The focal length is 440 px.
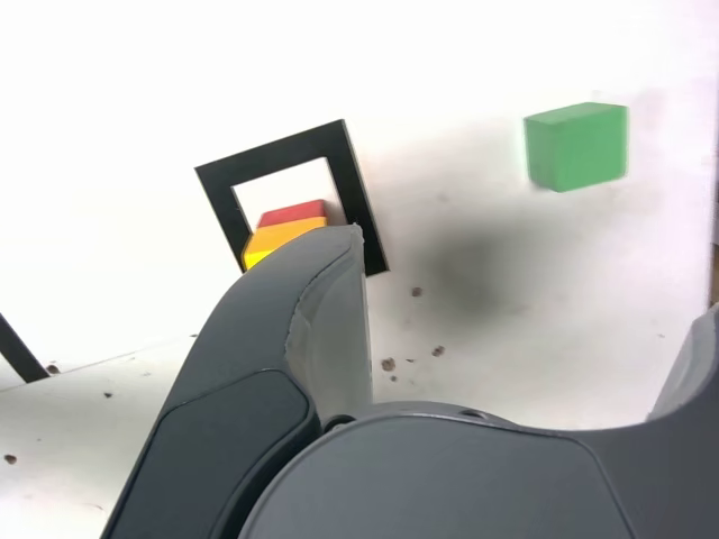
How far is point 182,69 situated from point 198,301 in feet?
0.492

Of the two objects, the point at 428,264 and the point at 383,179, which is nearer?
the point at 383,179

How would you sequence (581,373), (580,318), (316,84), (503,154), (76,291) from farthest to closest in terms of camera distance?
1. (581,373)
2. (580,318)
3. (76,291)
4. (503,154)
5. (316,84)

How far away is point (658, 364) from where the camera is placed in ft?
1.171

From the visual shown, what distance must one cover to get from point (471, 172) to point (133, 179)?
21.4cm

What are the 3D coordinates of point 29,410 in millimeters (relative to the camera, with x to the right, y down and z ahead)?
(-254, 109, 338)

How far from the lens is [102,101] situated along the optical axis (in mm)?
253

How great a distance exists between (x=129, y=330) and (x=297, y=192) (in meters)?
0.160

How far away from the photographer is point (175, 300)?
1.008 ft

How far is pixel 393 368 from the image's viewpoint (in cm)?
34.3

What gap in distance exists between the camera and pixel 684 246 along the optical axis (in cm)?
31.4

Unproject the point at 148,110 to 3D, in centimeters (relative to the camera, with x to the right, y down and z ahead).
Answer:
(-12.2, -9.4, 25.6)

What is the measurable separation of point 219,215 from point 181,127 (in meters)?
0.057

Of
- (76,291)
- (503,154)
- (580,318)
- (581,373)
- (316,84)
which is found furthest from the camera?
(581,373)

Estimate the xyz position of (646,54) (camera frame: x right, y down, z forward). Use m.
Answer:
(0.174, -0.129, 0.260)

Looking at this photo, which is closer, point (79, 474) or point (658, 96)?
point (658, 96)

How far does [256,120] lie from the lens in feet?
0.861

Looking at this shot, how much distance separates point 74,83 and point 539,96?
27.4 cm

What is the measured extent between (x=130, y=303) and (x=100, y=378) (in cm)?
7.3

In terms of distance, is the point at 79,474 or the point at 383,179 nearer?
the point at 383,179

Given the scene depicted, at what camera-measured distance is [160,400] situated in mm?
342

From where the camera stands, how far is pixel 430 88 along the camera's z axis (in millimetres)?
261

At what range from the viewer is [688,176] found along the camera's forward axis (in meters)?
0.293
